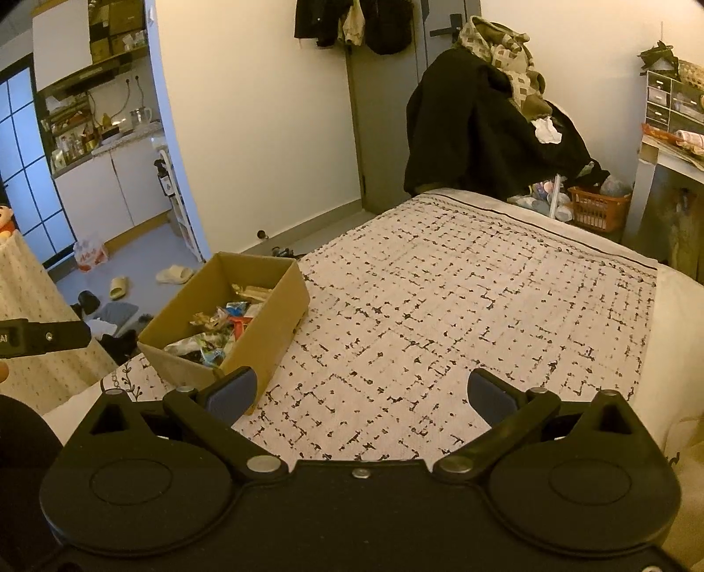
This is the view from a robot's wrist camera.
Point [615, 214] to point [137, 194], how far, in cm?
Approx. 271cm

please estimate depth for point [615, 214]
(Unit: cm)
Approx. 55cm

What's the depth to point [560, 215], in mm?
Approx. 662mm

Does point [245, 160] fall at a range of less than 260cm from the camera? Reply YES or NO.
YES

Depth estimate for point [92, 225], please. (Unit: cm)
Approx. 181cm

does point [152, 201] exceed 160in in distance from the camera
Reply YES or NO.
NO

